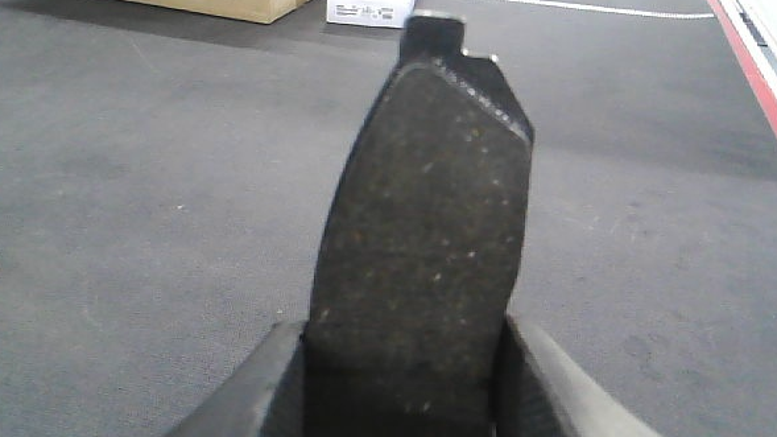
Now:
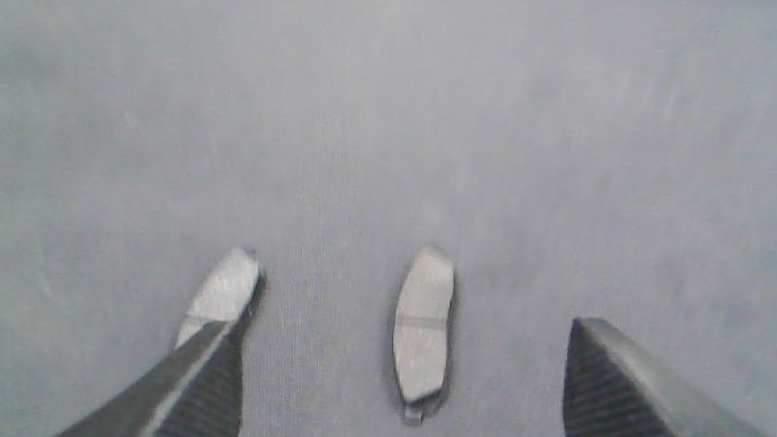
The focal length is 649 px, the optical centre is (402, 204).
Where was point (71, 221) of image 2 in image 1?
[118, 270]
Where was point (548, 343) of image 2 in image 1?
hidden
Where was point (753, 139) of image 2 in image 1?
[707, 263]
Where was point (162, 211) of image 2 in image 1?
[198, 270]
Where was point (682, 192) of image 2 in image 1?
[647, 293]
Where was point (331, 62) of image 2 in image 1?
hidden
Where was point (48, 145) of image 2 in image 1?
[107, 218]
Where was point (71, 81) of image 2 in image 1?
[135, 178]
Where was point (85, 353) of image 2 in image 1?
[113, 364]
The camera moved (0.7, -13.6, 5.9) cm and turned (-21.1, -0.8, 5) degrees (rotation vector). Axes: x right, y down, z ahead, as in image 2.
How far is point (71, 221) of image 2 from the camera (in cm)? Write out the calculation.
Match in image 1: (118, 270)
Lens distortion: small
Without the rotation = (118, 270) rotated by (21.1, 0.8, -5) degrees = (118, 52)
Disparity in y = 52 − 221 = -169 px
Pixels from centre = 52 − 204 = -152 px
Depth = (focal length × move down − pixels from centre × move ahead) / disparity = (649 × (-13.6) − (-152) × 5.9) / (-169) = (-8826.4 − (-896.8)) / (-169) = -7929.6 / (-169) = 46.9 cm
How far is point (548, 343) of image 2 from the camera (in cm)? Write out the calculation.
Match in image 1: hidden, so can't triangulate
Depth ≈ 40.2 cm
